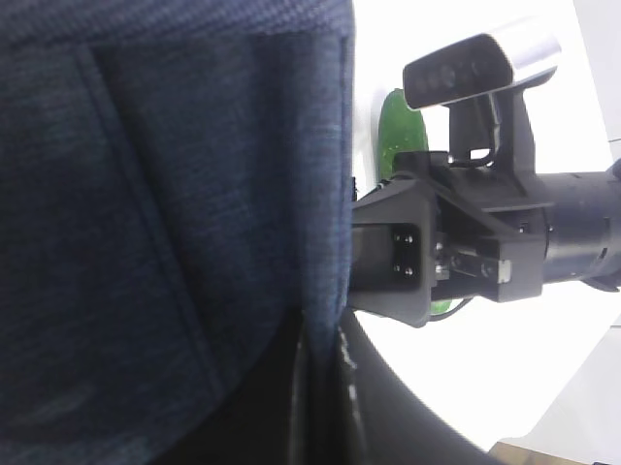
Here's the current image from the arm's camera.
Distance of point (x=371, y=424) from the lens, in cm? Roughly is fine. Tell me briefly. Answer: The camera sees point (x=371, y=424) at a depth of 7 centimeters.
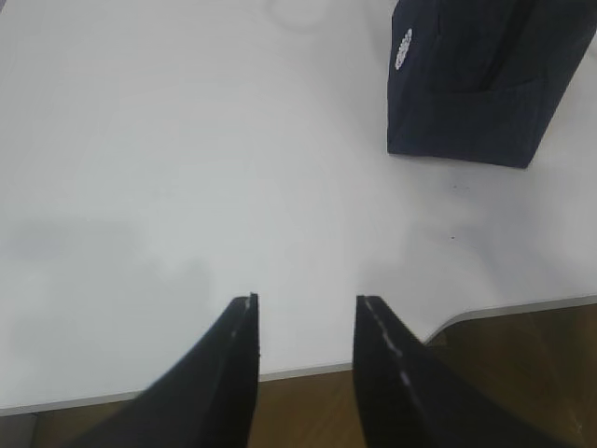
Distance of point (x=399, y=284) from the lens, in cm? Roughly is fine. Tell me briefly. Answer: The camera sees point (x=399, y=284) at a depth of 36 centimeters.
